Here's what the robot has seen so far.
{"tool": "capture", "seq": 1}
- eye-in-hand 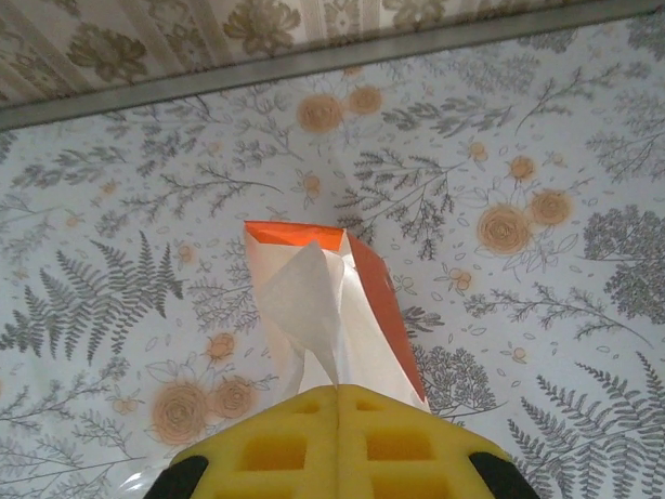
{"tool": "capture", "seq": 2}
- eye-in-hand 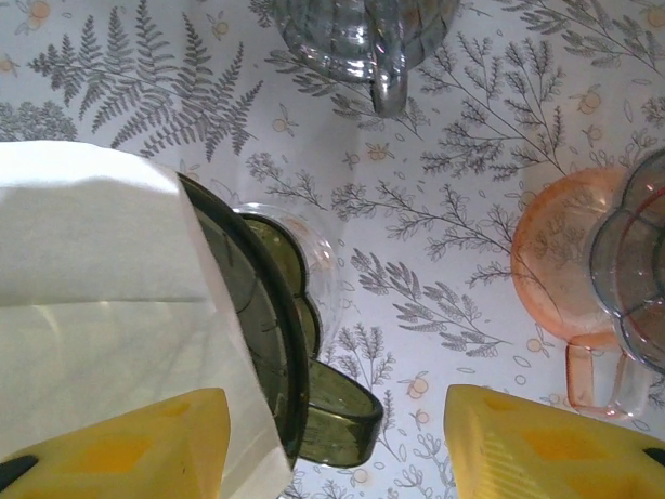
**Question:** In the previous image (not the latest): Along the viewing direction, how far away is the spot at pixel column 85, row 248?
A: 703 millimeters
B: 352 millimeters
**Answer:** B: 352 millimeters

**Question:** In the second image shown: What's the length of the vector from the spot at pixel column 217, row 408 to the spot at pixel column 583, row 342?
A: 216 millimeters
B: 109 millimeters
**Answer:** A: 216 millimeters

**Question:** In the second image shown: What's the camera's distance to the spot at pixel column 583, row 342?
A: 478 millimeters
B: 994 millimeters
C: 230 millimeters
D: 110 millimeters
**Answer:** C: 230 millimeters

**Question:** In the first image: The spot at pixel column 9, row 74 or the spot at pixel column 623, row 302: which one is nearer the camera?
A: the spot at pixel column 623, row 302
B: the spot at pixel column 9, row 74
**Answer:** A: the spot at pixel column 623, row 302

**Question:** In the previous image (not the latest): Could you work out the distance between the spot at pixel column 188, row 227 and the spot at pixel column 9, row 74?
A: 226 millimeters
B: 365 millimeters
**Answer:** A: 226 millimeters

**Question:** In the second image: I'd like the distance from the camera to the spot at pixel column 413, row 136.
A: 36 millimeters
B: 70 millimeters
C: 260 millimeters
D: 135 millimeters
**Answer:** C: 260 millimeters

